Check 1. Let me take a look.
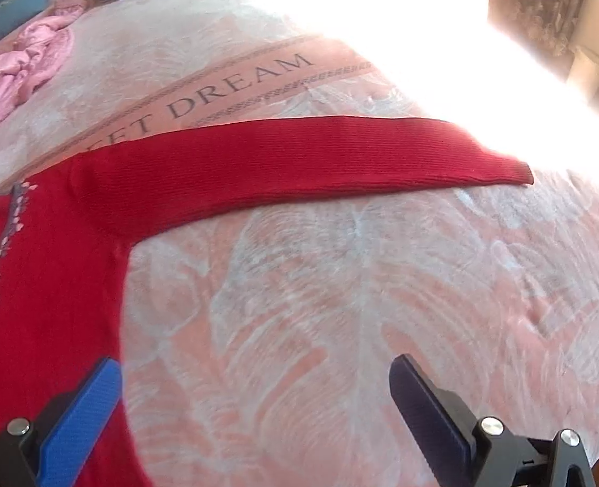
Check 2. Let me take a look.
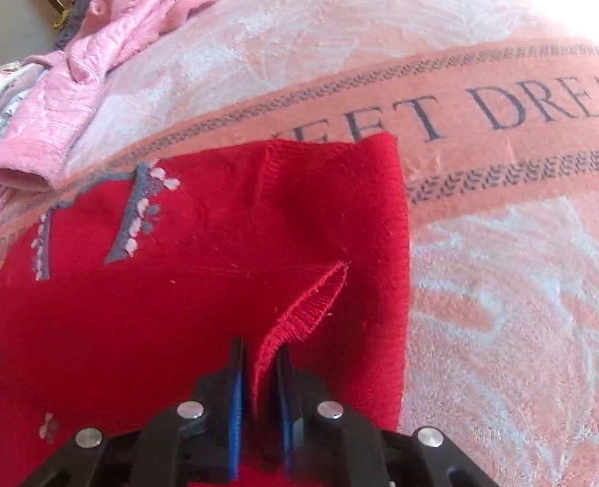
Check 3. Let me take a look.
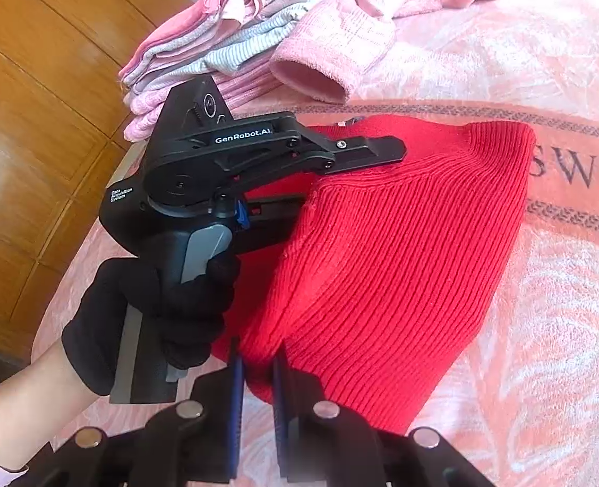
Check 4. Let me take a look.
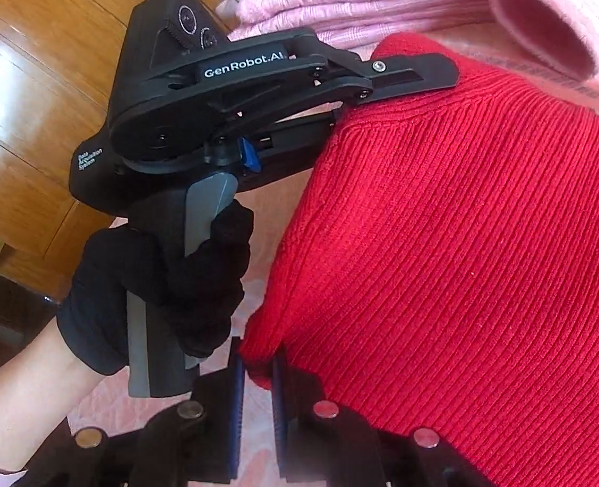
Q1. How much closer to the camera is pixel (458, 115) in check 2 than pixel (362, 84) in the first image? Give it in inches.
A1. 8.0 inches

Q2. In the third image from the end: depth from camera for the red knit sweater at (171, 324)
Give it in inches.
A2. 6.1 inches

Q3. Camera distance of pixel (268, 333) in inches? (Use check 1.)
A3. 9.3 inches

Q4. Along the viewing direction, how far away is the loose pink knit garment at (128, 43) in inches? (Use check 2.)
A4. 16.3 inches

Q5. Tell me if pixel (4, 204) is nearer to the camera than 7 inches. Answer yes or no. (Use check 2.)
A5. no

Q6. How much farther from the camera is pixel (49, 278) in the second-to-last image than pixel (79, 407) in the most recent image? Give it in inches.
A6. 40.7 inches

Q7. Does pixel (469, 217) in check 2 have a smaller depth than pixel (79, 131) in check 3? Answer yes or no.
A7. yes

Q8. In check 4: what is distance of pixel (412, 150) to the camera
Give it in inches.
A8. 4.6 inches

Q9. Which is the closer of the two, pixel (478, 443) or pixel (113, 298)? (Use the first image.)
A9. pixel (478, 443)

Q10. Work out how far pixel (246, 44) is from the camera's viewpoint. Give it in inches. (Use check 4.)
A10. 3.6 inches

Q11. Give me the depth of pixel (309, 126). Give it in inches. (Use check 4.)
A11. 6.4 inches

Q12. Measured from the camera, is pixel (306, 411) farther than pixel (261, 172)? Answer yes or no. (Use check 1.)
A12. no

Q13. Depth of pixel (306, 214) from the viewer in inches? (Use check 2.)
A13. 6.0 inches

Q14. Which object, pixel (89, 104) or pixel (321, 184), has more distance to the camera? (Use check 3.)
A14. pixel (89, 104)

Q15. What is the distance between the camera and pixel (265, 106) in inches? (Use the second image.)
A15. 9.3 inches

